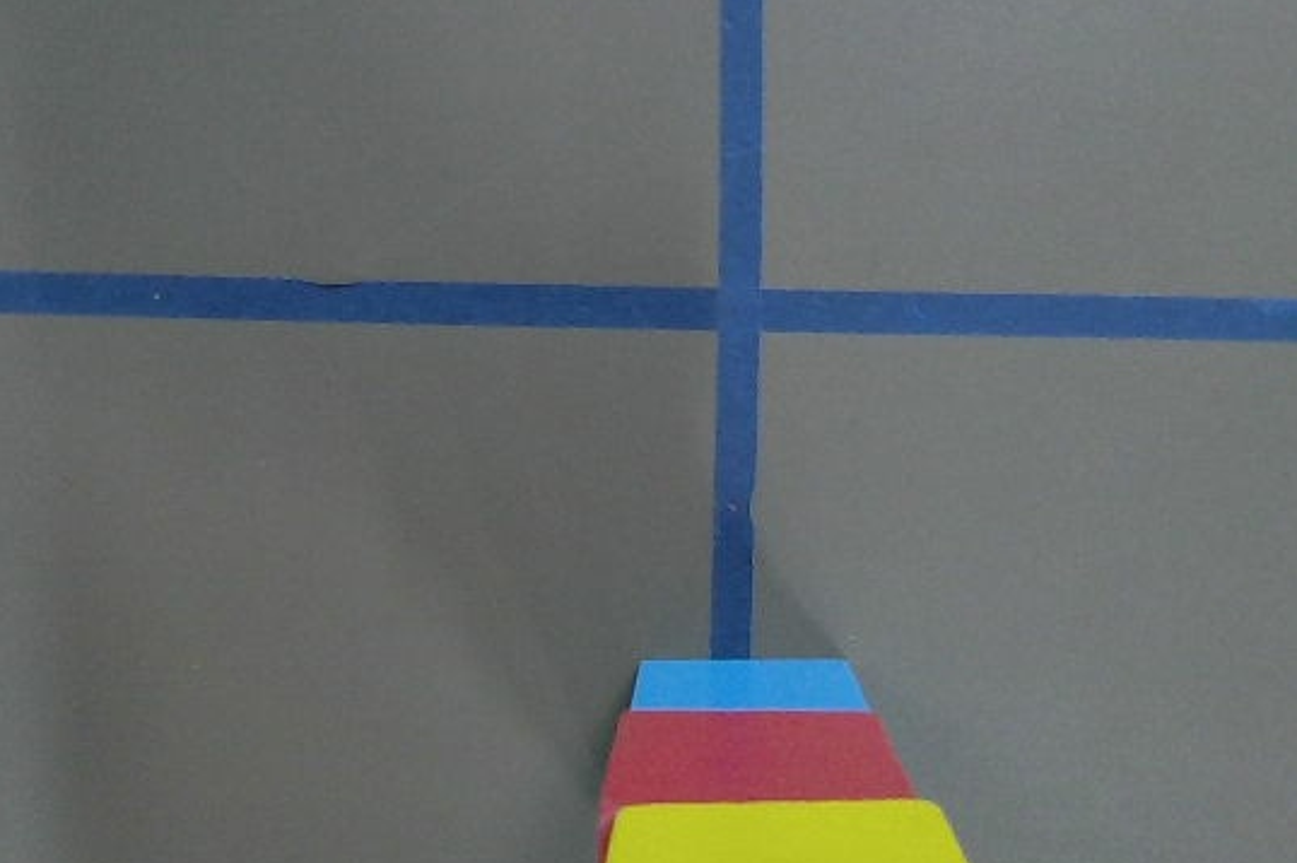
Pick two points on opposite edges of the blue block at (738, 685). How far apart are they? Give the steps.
Physical size ≈ 4.9 cm
Opposite edges: (637, 685), (859, 685)
Apparent size = 859 − 637 = 222 px
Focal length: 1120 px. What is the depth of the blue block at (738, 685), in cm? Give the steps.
Distance = focal length × physical size ÷ apparent size = 1120 × 4.9 ÷ 222 = 24.7 cm
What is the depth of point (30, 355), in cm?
26.5
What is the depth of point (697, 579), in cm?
26.9
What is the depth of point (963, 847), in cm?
27.4
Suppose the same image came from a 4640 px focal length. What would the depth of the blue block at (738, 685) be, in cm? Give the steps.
Distance = focal length × physical size ÷ apparent size = 4640 × 4.9 ÷ 222 = 102.4 cm
